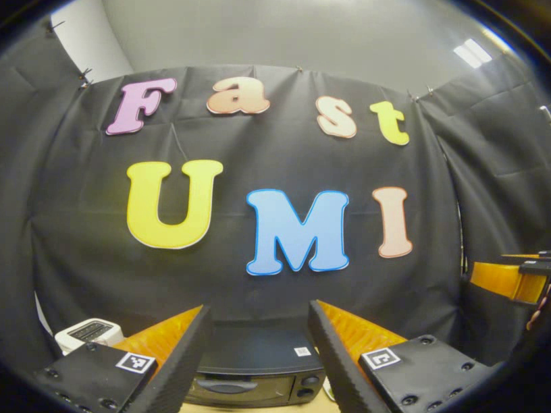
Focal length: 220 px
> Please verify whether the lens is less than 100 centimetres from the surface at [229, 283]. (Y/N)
Y
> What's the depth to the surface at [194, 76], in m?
0.841 metres
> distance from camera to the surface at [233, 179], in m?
0.738 metres
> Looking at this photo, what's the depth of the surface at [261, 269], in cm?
67.0 centimetres
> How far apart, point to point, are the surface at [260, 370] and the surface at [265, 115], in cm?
95.1 centimetres
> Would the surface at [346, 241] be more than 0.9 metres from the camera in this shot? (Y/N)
N
